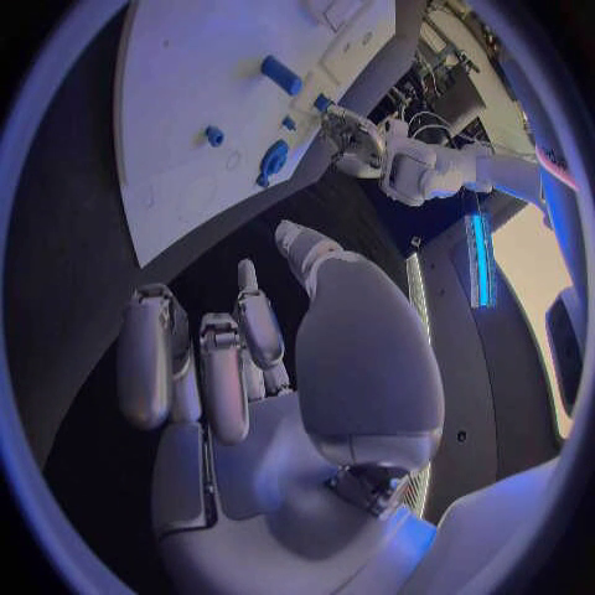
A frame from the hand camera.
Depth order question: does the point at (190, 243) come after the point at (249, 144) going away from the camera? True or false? True
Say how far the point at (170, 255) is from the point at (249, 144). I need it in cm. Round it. Approx. 18 centimetres
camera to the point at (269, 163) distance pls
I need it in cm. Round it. Approx. 25 centimetres
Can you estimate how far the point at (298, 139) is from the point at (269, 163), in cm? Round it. Approx. 9 centimetres
